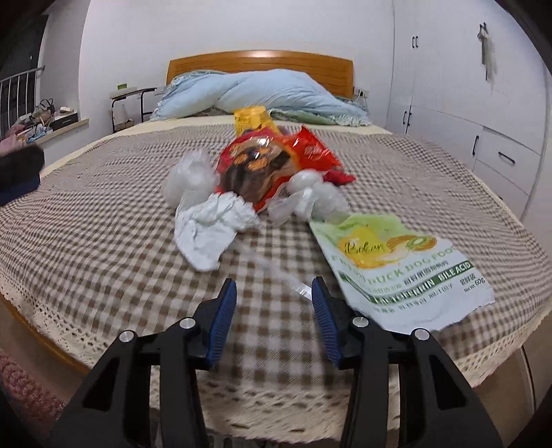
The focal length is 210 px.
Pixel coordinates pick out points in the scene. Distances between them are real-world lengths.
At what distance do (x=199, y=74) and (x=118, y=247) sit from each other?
182.4 centimetres

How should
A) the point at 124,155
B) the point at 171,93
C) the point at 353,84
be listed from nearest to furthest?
the point at 124,155
the point at 171,93
the point at 353,84

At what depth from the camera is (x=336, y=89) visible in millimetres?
1593

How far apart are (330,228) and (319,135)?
547 mm

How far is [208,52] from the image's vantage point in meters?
1.442

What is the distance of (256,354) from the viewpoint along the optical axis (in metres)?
0.103

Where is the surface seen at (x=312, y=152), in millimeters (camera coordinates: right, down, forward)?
(42, -86, 225)

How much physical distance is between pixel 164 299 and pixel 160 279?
0.066ft

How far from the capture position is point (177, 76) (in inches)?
58.14

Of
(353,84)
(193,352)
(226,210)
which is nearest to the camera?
(193,352)

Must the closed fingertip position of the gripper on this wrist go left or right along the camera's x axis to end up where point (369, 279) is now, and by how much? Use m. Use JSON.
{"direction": "right", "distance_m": 0.067}

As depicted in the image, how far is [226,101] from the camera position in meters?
1.166

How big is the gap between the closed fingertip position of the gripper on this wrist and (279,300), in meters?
0.013

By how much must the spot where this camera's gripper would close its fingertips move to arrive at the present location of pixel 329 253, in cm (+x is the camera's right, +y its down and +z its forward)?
(4.1, -1.7, 2.9)

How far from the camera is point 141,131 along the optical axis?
0.850m

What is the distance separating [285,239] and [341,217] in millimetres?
68

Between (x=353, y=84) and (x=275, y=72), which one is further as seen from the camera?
(x=353, y=84)

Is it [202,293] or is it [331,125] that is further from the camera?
[331,125]

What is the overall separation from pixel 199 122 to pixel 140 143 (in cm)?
55.9

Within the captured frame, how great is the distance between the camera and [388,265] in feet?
0.499

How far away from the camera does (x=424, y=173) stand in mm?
422

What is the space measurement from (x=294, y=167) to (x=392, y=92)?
7.179 ft

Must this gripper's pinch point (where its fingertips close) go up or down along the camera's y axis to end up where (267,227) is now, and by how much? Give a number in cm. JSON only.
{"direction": "up", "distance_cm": 3.8}

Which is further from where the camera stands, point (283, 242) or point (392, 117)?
point (392, 117)

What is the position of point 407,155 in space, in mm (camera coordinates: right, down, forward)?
(425, -236, 558)

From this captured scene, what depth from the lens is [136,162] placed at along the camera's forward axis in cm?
38.7

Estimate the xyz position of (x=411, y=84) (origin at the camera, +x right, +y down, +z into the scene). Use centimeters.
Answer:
(116.8, -123.3, 122.4)
